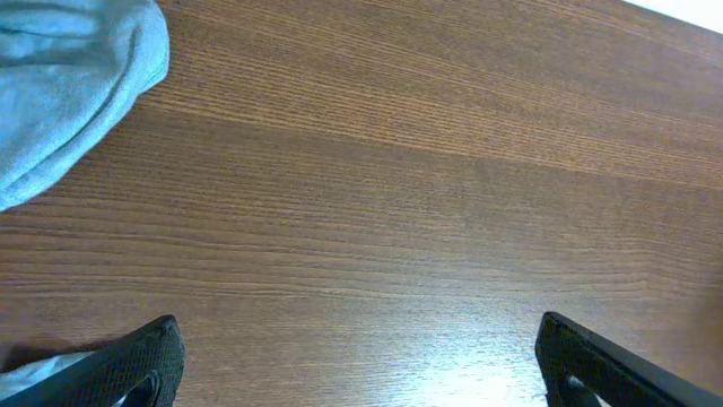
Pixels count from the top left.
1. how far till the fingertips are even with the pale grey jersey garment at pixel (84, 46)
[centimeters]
~13.2 cm
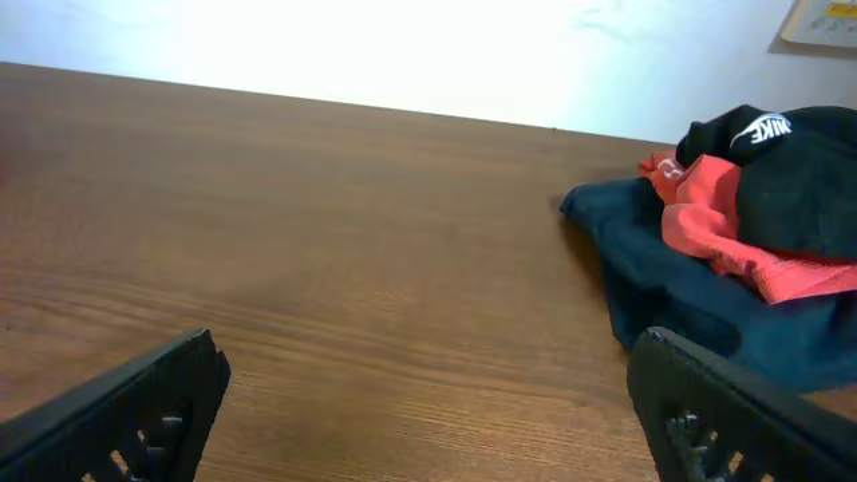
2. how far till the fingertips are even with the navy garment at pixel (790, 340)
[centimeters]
~13.7 cm
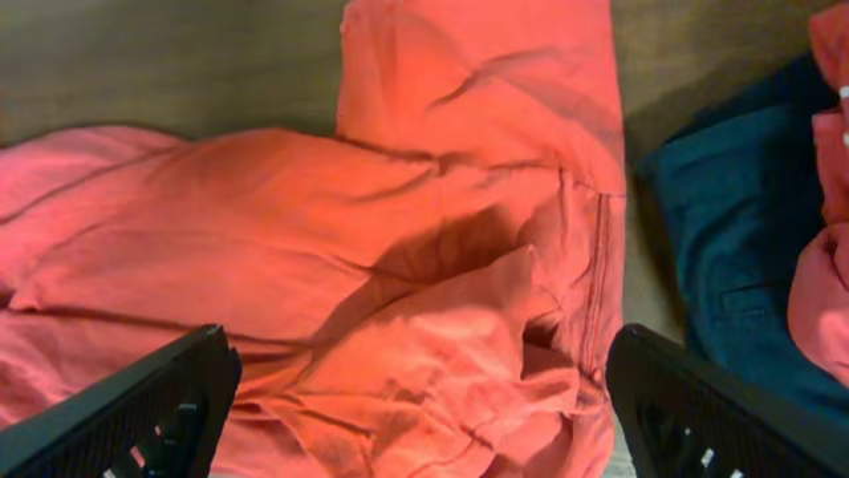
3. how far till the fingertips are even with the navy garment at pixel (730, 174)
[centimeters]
~15.5 cm
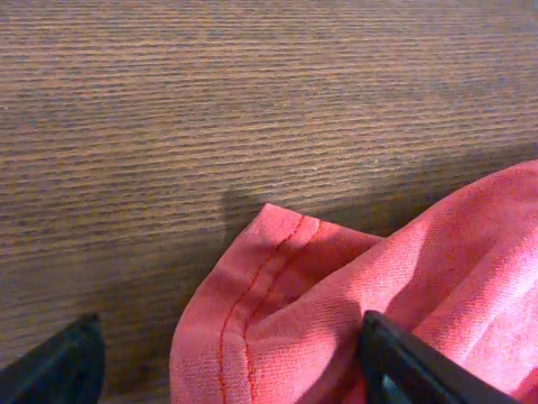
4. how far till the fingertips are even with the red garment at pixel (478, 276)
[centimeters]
~1.0 cm
